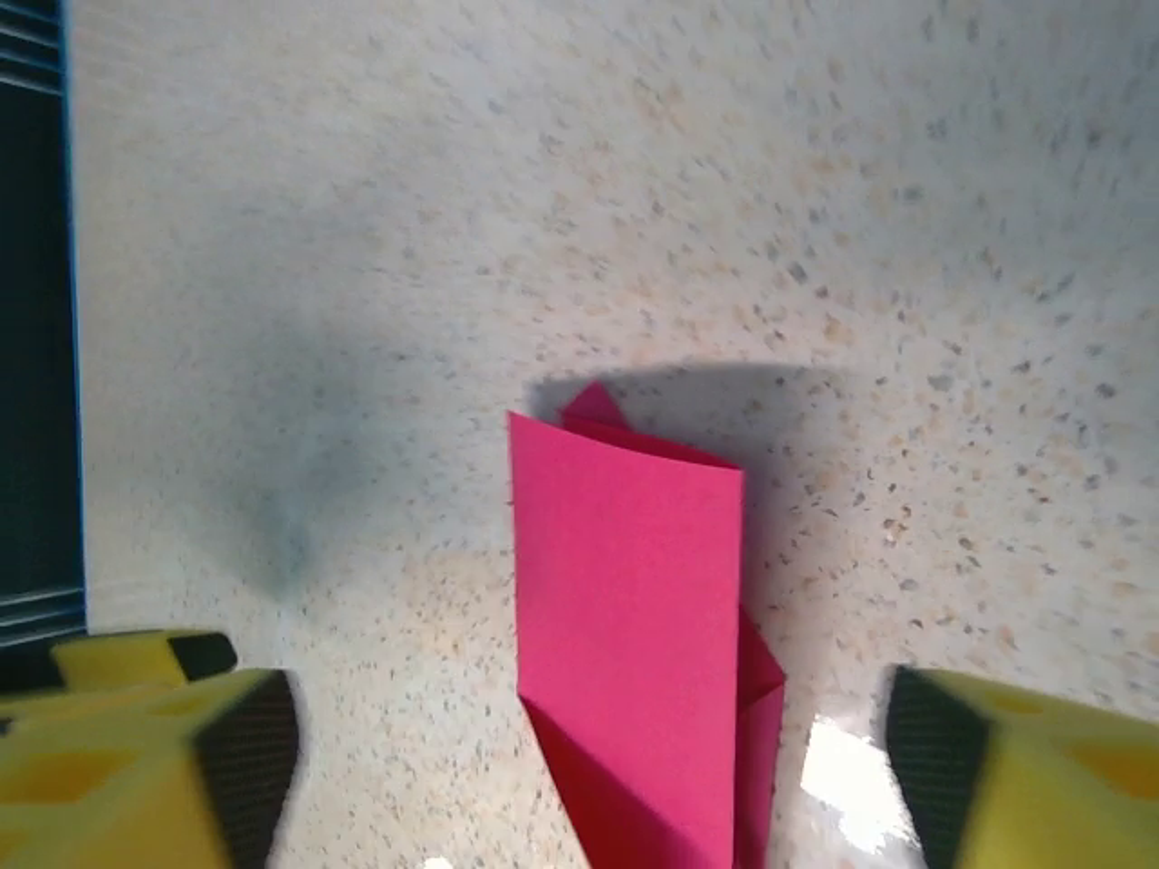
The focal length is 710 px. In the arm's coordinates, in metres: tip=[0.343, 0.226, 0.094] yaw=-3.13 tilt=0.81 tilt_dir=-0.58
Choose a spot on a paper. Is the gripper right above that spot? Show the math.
Paper: at (649, 683)
Going straight down, the gripper lands at: (850, 581)
Offset right in the image ≈ -0.045 m
Offset up in the image ≈ -0.029 m
Image right, in the arm's axes = (cos(yaw), sin(yaw)) = (cos(-3.13), sin(-3.13)) = (-1.000, -0.012)
Image up, in the arm's axes = (-sin(yaw), cos(yaw)) = (0.012, -1.000)
Move = offset right × image right + offset up × image up = -0.045 × (-1.000, -0.012) + (-0.029) × (0.012, -1.000) = (0.045, 0.030) m
Target = tip + move = (0.343, 0.226) + (0.045, 0.030) = (0.388, 0.256) m
Distance to move = √(0.045² + 0.030²) = 0.054 m
Lined up (within 0.02 m)? 0.054 ≥ 0.02, so no
